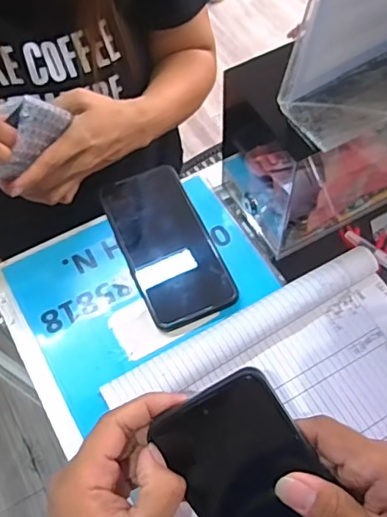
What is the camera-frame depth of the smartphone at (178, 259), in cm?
49.0
